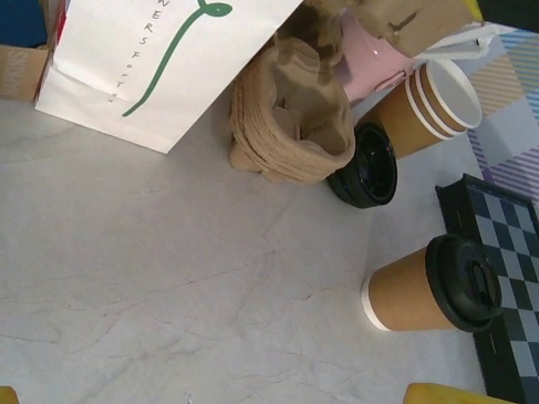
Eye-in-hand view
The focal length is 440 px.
For the checkered board seen at (534,322) to end up at the cup seen at (442,287), does it shift right or left?
Left.
Does the cup seen at (442,287) have a width above 20 centimeters? (yes/no)
No.
The checkered board seen at (534,322) stays put; to reach it, must the cup seen at (442,287) move farther from the camera or closer to it?
Farther.
In camera depth, does carrying the checkered board seen at (534,322) to the black lid seen at (464,283) take it farther from the lens or closer to the lens?
Closer.
Would the black lid seen at (464,283) have to shift to the right or to the left to be centred horizontally in the shot?
Left.
